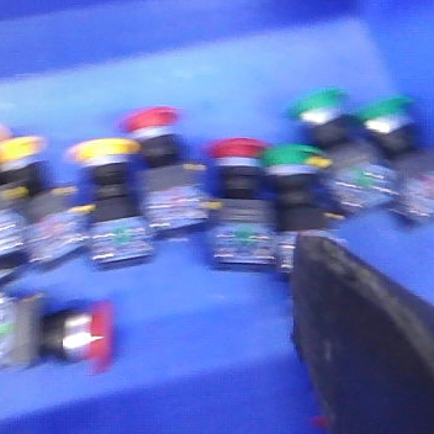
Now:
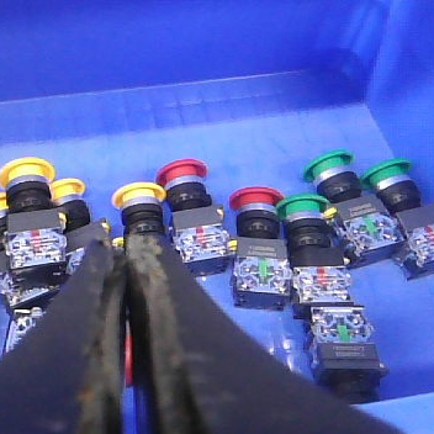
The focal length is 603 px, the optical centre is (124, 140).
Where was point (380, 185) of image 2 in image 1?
[377, 127]
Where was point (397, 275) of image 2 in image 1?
[392, 227]
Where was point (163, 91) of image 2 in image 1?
[128, 11]
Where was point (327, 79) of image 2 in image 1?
out of view
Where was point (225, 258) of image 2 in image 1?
[204, 223]
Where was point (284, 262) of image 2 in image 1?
[266, 226]
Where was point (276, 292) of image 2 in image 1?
[257, 262]
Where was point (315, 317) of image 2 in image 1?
hidden
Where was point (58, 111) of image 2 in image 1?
[5, 42]
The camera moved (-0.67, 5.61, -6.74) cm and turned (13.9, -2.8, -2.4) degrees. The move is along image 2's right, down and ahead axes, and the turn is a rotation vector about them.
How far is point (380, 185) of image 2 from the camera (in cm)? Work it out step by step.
Same point in image 1: (377, 127)
Lens distortion: small
With the camera's turn undone = (377, 127) rotated by (-13.9, 2.8, 2.4) degrees = (417, 289)
Disparity in y = 289 - 185 = 104 px
Pixels from centre = 289 - 140 = 149 px
Depth = (focal length * move down - pixels from centre * move ahead) / disparity = (603 * 5.61 - 149 * (-6.74)) / 104 = (3382.83 - (-1004.26)) / 104 = 4387.09 / 104 = 42.2 cm
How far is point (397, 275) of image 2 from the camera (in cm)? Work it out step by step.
Same point in image 1: (392, 227)
Lens distortion: small
With the camera's turn undone = (392, 227) rotated by (-13.9, 2.8, 2.4) degrees = (442, 403)
Disparity in y = 403 - 275 = 128 px
Pixels from centre = 403 - 140 = 263 px
Depth = (focal length * move down - pixels from centre * move ahead) / disparity = (603 * 5.61 - 263 * (-6.74)) / 128 = (3382.83 - (-1772.62)) / 128 = 5155.45 / 128 = 40.3 cm
